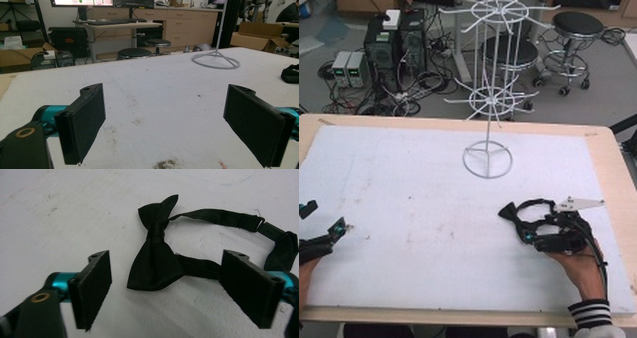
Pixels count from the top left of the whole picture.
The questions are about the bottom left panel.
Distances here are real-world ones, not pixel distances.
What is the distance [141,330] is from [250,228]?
0.131m

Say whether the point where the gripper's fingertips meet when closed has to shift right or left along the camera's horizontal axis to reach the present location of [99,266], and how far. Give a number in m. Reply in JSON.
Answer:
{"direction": "left", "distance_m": 0.036}

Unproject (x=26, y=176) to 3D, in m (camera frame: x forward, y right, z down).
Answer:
(0.264, -0.213, -0.133)

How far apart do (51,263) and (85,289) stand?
120 millimetres

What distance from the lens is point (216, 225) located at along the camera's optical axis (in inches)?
5.95

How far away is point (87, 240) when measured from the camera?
16.8 cm

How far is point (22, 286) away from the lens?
15.2 cm

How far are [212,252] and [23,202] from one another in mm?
269

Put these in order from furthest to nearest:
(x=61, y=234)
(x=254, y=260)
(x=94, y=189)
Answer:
(x=94, y=189), (x=61, y=234), (x=254, y=260)

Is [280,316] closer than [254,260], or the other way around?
[280,316]

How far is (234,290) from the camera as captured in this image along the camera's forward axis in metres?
0.084

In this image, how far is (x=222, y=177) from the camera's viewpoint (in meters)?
0.183

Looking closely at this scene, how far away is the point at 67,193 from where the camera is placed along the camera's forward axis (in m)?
0.217

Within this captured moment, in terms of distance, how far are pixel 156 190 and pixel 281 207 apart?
0.132m

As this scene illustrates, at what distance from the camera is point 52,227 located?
0.188 meters

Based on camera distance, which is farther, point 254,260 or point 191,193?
point 191,193

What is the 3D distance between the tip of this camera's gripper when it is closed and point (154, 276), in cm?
1.7

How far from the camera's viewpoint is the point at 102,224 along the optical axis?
176 mm

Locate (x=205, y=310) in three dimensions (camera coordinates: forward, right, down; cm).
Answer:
(11.6, 4.3, 4.4)

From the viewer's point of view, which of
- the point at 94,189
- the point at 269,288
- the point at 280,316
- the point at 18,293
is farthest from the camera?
the point at 94,189

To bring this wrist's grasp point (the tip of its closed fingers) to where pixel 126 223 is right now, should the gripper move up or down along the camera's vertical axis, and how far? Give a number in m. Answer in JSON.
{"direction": "up", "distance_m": 0.041}

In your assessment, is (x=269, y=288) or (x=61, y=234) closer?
(x=269, y=288)

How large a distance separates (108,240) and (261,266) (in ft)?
0.469

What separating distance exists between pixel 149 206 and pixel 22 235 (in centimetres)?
16.2

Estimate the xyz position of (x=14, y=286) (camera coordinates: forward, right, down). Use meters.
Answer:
(0.154, -0.136, 0.034)

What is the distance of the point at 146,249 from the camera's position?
0.136 m

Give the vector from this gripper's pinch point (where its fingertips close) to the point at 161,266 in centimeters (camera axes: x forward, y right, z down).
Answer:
(0.7, 0.0, 0.3)
